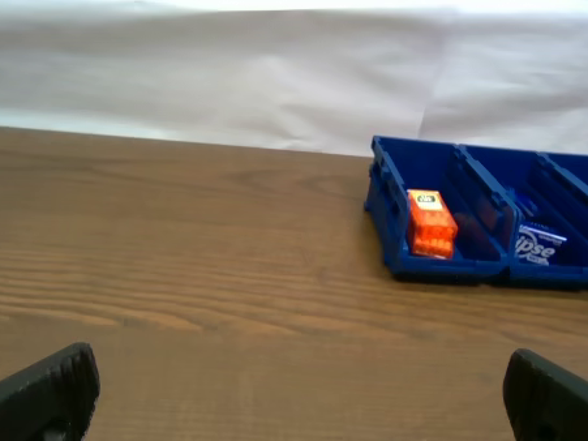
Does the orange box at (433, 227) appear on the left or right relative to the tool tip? right
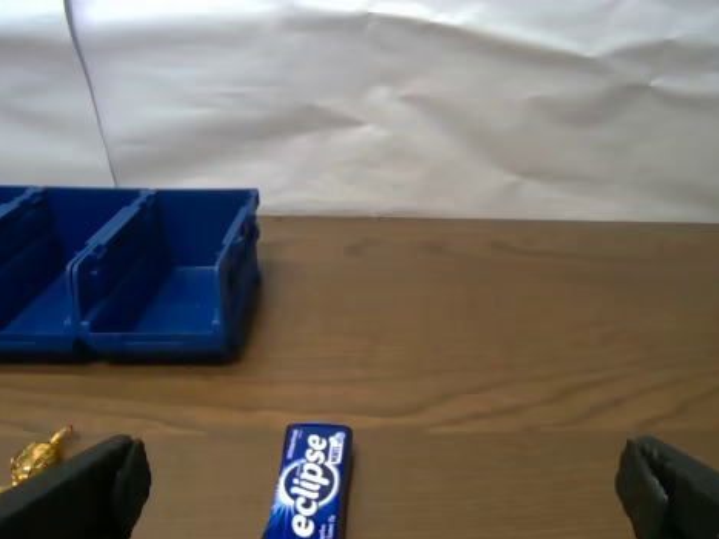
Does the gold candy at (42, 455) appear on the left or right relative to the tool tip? left
